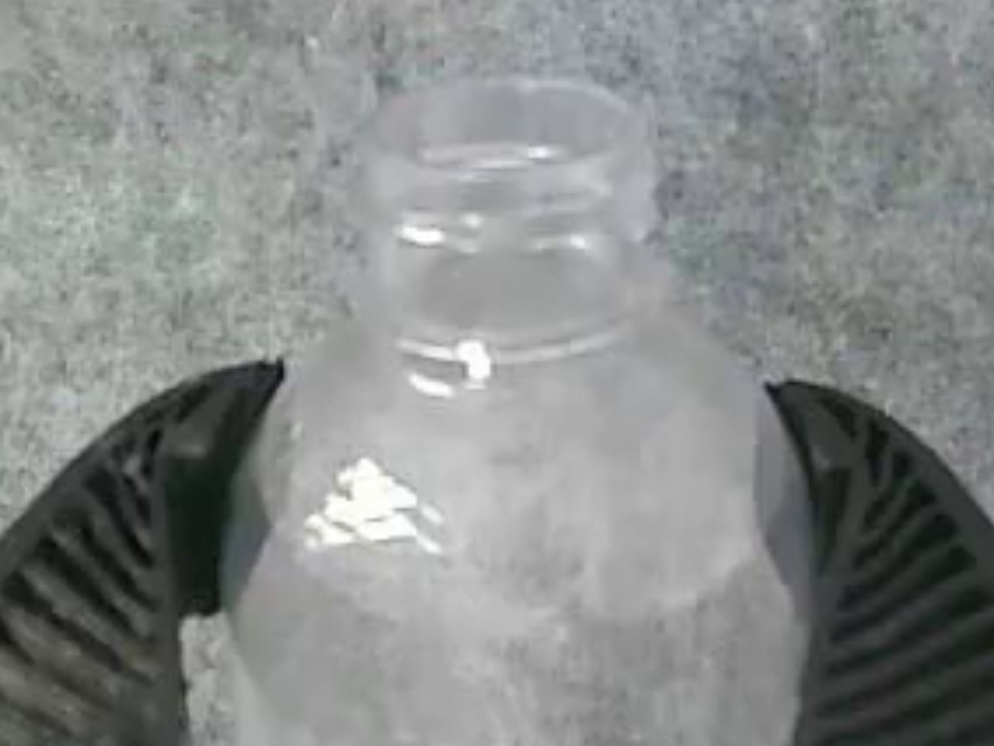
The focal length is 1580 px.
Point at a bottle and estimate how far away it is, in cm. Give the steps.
Position in the image: (523, 530)
Edges: (229, 542), (806, 542)
Span in pixels = 806 - 229 = 577 px
Real span ~ 4.5 cm
Distance from the camera = focal length * real span / span in pixels = 1580 * 4.5 / 577 = 12.3 cm
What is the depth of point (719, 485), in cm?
12.3
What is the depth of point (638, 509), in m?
0.121
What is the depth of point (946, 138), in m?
0.185
